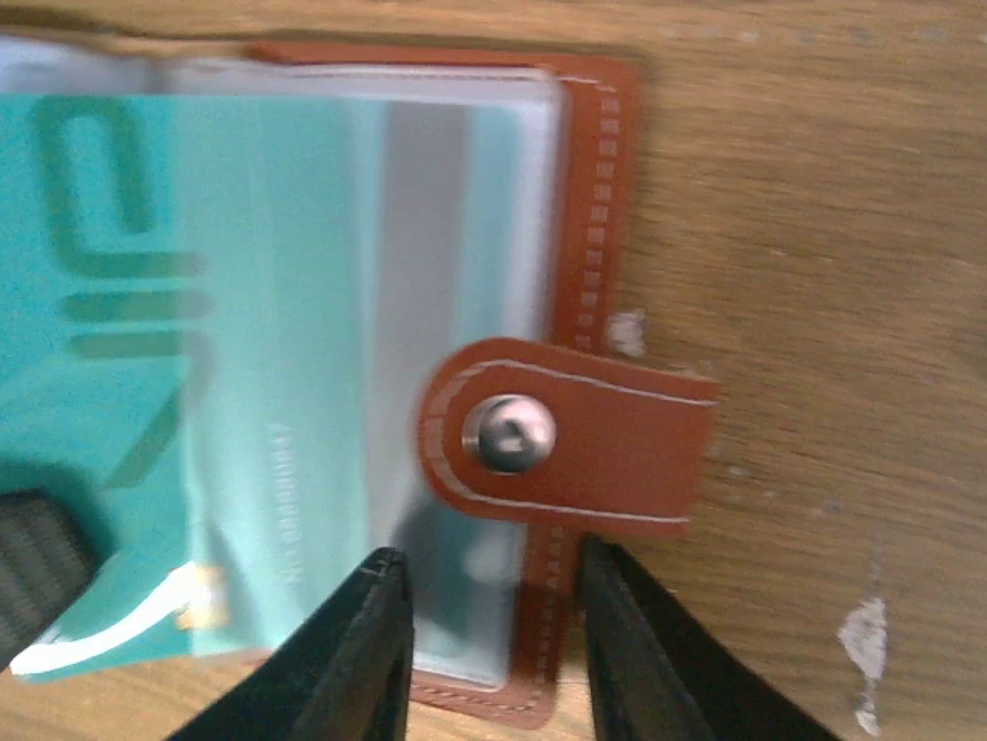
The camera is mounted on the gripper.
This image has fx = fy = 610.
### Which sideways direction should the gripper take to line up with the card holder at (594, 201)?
Right.

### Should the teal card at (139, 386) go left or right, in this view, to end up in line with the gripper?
Right.

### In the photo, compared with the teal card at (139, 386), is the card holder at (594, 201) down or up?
Up.

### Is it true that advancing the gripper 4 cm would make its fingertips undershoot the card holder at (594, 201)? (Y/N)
N.

